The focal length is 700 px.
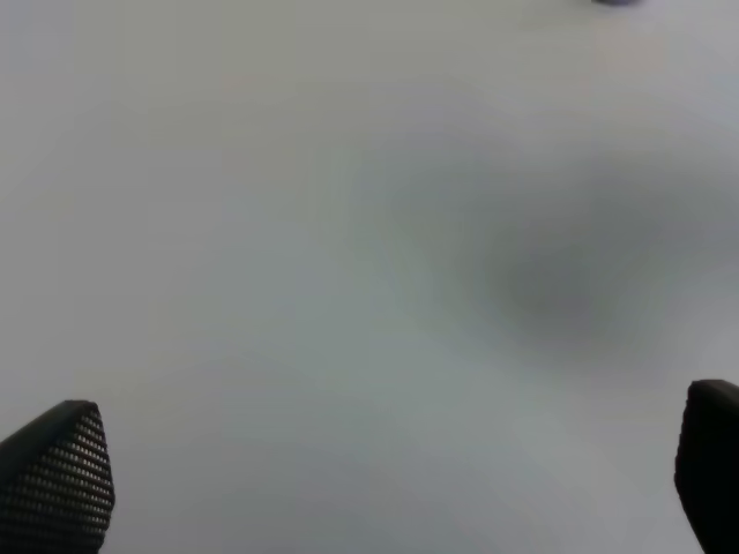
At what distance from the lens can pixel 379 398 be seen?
1.231 ft

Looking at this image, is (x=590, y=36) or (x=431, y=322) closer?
(x=431, y=322)

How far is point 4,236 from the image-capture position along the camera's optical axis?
40.9cm

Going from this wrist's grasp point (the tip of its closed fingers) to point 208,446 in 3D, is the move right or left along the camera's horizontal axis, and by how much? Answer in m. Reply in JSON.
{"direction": "left", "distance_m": 0.087}

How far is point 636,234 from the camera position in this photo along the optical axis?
434mm

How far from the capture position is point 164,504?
344 millimetres

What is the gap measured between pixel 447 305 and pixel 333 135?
141 millimetres

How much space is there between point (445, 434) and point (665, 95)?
29.6 centimetres

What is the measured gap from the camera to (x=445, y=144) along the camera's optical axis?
46.3 cm

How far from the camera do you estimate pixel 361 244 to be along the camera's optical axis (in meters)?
0.422

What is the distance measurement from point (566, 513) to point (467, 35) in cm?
33.7

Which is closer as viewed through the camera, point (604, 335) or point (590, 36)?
point (604, 335)

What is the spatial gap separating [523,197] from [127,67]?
277 mm

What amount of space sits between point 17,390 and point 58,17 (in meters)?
0.274

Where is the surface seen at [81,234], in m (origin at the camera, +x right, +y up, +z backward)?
(-0.170, 0.025, -0.413)

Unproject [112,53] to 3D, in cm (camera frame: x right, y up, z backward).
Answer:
(-17.7, 15.3, -48.3)

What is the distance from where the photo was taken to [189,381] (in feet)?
1.230

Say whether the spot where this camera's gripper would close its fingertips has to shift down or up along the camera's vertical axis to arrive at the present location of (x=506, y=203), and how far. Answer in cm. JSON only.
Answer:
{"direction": "up", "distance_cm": 7.5}

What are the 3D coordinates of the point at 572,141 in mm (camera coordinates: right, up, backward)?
(132, 91, -470)

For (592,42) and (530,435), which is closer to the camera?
(530,435)

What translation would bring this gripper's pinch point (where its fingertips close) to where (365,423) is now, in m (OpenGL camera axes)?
(-0.008, -0.048, -0.248)

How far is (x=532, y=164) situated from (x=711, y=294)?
0.133 meters

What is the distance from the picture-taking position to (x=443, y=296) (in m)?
0.408

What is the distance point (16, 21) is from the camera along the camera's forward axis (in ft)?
1.611

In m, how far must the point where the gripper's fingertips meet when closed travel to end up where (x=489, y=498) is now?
0.251
